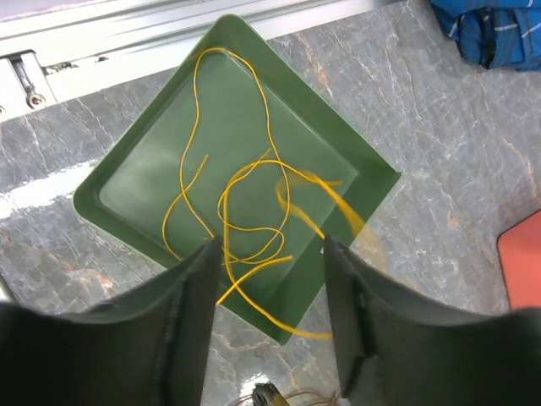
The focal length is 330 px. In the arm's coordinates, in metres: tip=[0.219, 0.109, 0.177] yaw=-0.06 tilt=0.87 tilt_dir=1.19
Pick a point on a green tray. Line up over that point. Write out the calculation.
Green tray: pixel (128, 192)
Where the gripper would land: (210, 213)
Error right in the picture ≈ -0.068 m
Error up in the picture ≈ 0.021 m
Picture right, in the arm's axes = (cos(yaw), sin(yaw)) = (cos(-0.06), sin(-0.06)) = (0.998, -0.060)
Picture up, in the arm's axes = (-sin(yaw), cos(yaw)) = (0.060, 0.998)
Move = error right · picture right + error up · picture up = -0.068 · (0.998, -0.060) + 0.021 · (0.060, 0.998) = (-0.067, 0.025) m
New position = tip + move = (0.219, 0.109) + (-0.067, 0.025) = (0.152, 0.134) m
Distance to move = √((-0.067)² + 0.025²) = 0.072 m
Lined up before the move (within 0.02 m)? 0.072 ≥ 0.02, so no
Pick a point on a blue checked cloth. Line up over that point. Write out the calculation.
Blue checked cloth: pixel (496, 33)
Where the gripper would land: (210, 213)
Error right in the picture ≈ 0.295 m
Error up in the picture ≈ 0.184 m
Picture right, in the arm's axes = (cos(yaw), sin(yaw)) = (cos(-0.06), sin(-0.06)) = (0.998, -0.060)
Picture up, in the arm's axes = (-sin(yaw), cos(yaw)) = (0.060, 0.998)
Move = error right · picture right + error up · picture up = 0.295 · (0.998, -0.060) + 0.184 · (0.060, 0.998) = (0.305, 0.166) m
New position = tip + move = (0.219, 0.109) + (0.305, 0.166) = (0.524, 0.275) m
Distance to move = √(0.305² + 0.166²) = 0.347 m
Lined up before the move (within 0.02 m)? 0.347 ≥ 0.02, so no
